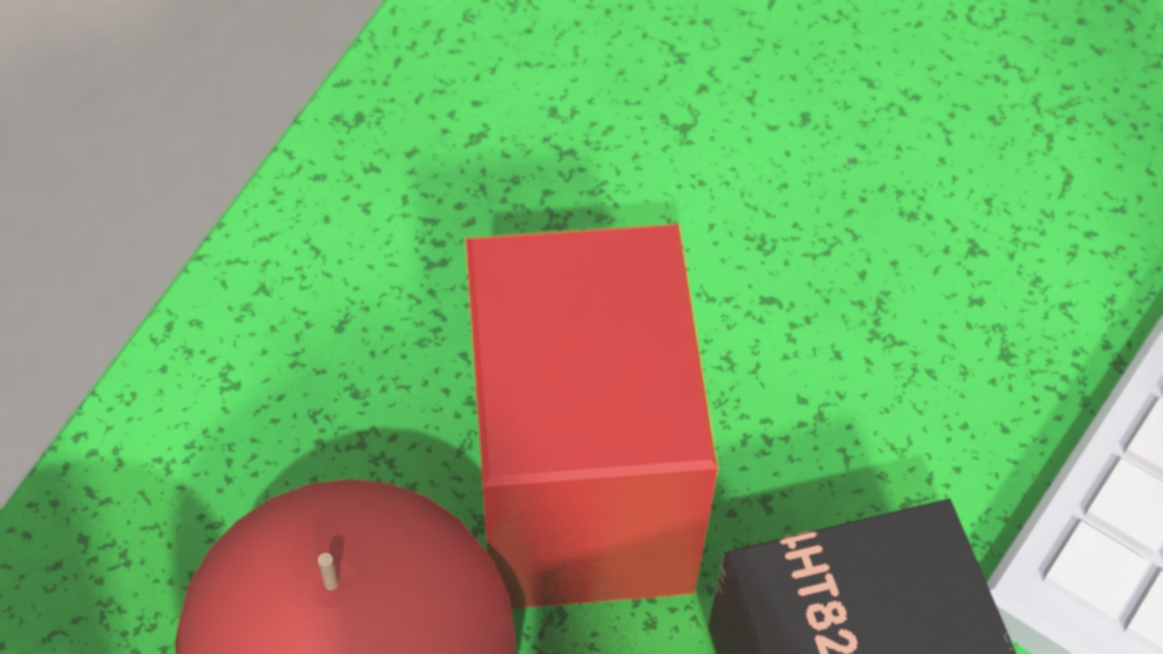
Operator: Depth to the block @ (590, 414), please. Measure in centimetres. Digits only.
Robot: 33
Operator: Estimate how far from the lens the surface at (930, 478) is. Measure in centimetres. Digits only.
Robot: 39
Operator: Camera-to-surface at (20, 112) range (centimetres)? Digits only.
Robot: 156
